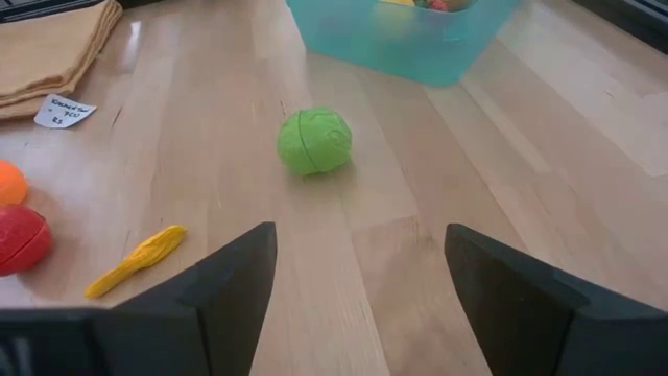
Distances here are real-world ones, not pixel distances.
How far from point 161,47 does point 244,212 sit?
0.987ft

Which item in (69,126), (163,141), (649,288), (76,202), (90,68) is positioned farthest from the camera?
(90,68)

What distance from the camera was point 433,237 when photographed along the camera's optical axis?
0.206 metres

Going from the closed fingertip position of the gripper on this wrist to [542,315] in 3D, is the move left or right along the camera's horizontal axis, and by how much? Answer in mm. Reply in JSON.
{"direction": "right", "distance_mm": 29}

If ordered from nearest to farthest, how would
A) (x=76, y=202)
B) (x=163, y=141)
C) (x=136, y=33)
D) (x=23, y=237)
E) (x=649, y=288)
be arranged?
(x=649, y=288), (x=23, y=237), (x=76, y=202), (x=163, y=141), (x=136, y=33)

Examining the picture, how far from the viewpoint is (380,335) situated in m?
0.172

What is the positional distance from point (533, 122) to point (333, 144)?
15.9cm

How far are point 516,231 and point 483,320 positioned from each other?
0.445ft

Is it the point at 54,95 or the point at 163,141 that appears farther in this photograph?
the point at 54,95

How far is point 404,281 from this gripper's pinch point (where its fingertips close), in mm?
93

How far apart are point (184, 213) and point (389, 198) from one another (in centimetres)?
14.9

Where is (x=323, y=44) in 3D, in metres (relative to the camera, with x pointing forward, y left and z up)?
(0.341, 0.010, 0.141)

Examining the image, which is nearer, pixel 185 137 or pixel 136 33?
pixel 185 137

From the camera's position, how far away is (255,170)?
0.267 meters

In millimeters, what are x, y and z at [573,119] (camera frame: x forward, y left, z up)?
(256, -183, 49)

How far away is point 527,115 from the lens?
0.872ft

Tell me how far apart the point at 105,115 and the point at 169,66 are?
0.090 metres

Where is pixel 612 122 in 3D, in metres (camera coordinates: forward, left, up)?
(0.247, -0.205, 0.045)

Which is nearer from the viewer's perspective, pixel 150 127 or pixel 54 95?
pixel 150 127

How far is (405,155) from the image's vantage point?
255 mm

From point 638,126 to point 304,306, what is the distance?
26.4 cm

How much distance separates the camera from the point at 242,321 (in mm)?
74

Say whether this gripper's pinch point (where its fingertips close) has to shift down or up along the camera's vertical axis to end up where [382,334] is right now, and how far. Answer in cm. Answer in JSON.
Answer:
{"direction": "down", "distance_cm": 5.8}

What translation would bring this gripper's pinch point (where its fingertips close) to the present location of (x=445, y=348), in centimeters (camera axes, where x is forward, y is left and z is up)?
(5.4, -4.4, -6.1)

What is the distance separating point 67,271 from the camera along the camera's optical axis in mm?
229

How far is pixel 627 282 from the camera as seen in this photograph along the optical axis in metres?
0.171

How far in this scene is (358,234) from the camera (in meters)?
0.216
